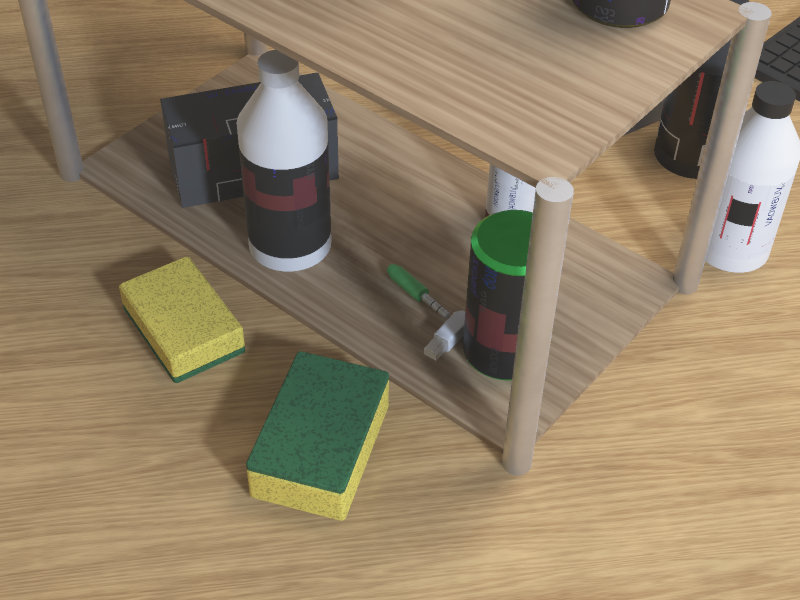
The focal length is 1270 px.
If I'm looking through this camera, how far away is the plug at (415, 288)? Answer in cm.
101.3
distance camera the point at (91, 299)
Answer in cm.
102.4
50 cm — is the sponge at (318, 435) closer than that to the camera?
no
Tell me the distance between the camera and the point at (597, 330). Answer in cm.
100.1
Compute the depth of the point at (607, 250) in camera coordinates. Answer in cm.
106.3
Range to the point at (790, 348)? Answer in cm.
100.0
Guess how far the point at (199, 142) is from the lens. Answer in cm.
104.5
